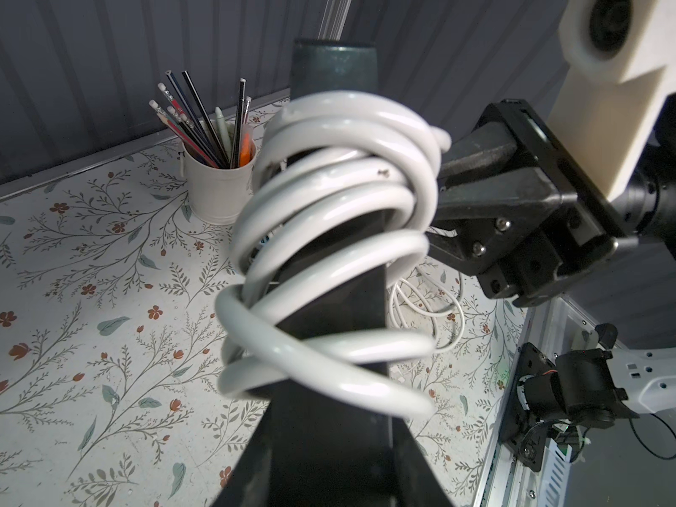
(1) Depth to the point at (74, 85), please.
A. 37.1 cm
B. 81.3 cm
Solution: A
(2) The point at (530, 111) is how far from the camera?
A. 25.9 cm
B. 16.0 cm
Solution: B
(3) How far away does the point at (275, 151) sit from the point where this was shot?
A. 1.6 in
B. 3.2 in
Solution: B
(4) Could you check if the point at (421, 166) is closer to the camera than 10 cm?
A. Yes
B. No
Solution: A
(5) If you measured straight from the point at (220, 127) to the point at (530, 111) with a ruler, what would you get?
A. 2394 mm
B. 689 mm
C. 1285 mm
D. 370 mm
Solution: D
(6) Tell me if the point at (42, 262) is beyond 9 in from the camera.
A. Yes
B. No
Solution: A
